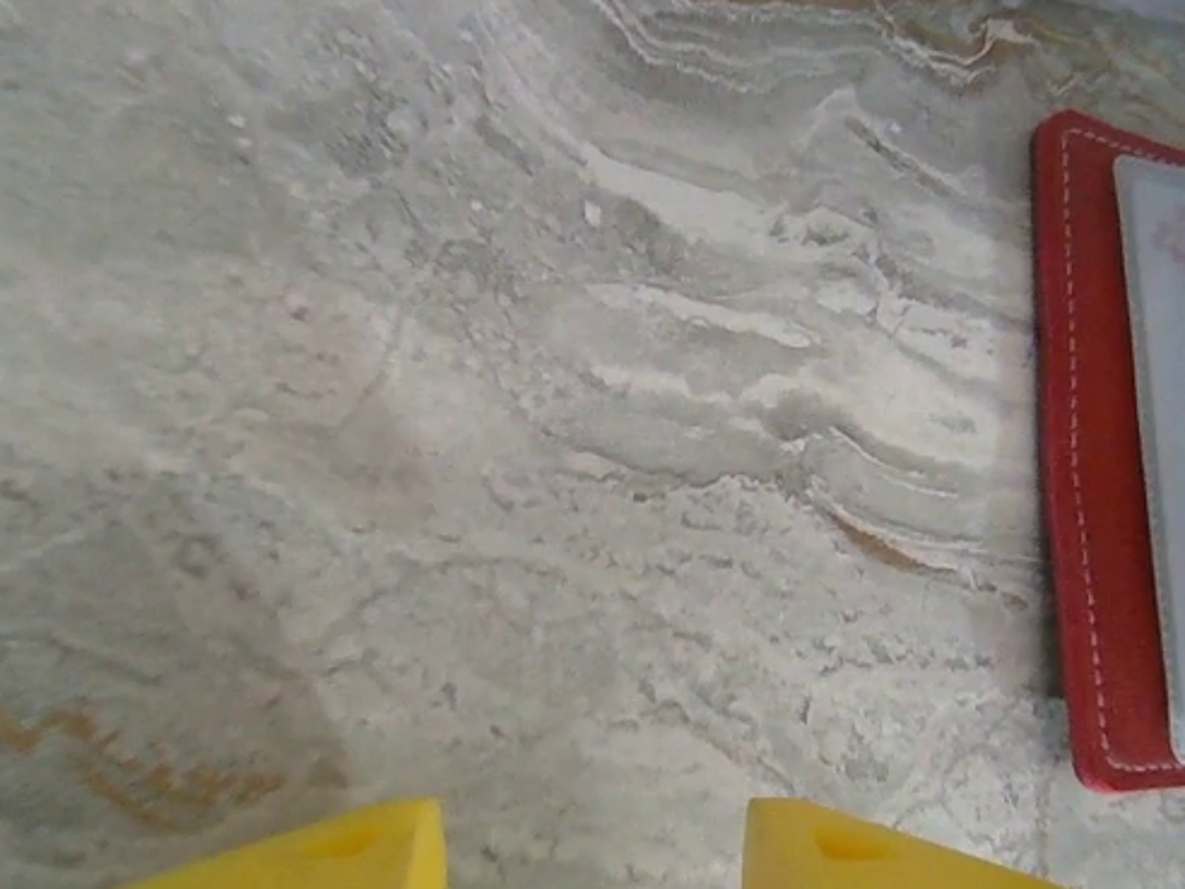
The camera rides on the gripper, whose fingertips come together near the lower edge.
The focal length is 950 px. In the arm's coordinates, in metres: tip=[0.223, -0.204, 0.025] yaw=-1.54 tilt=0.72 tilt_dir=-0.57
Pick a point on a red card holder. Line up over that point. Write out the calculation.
Red card holder: pixel (1089, 434)
Spot straight below the gripper: (538, 824)
Offset right in the picture ≈ 0.087 m
Offset up in the picture ≈ 0.049 m
Picture right, in the arm's axes = (cos(yaw), sin(yaw)) = (cos(-1.54), sin(-1.54)) = (0.031, -1.000)
Picture up, in the arm's axes = (-sin(yaw), cos(yaw)) = (1.000, 0.031)
Move = offset right · picture right + offset up · picture up = 0.087 · (0.031, -1.000) + 0.049 · (1.000, 0.031) = (0.052, -0.085) m
New position = tip + move = (0.223, -0.204) + (0.052, -0.085) = (0.275, -0.289) m
Length of the move = √(0.052² + (-0.085)²) = 0.100 m
Lined up before moving (within 0.02 m)? 0.100 ≥ 0.02, so no
